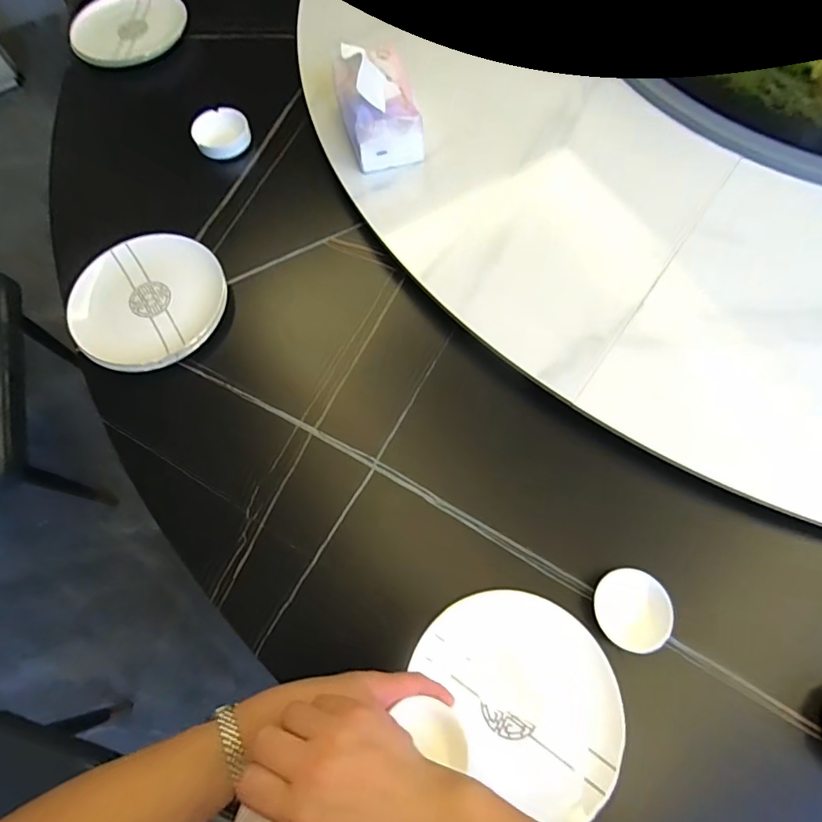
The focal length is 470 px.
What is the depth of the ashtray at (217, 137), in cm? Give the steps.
Opposite edges: (190, 133), (251, 133)
Real size ~ 9.7 cm
Size in the image = 251 - 190 = 61 px
Distance = focal length * real size / size in the image = 470 * 9.7 / 61 = 74.7 cm
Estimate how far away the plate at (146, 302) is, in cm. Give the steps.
Opposite edges: (66, 303), (227, 302)
Real size ~ 21.5 cm
Size in the image = sqrt((227 - 66)**2 + (303 - 302)**2) = 161 px
Distance = focal length * real size / size in the image = 470 * 21.5 / 161 = 62.8 cm
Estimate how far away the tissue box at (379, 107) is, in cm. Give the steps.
Opposite edges: (344, 42), (378, 171)
Real size ~ 18.7 cm
Size in the image = sqrt((378 - 344)**2 + (171 - 42)**2) = 133 px
Distance = focal length * real size / size in the image = 470 * 18.7 / 133 = 66.1 cm
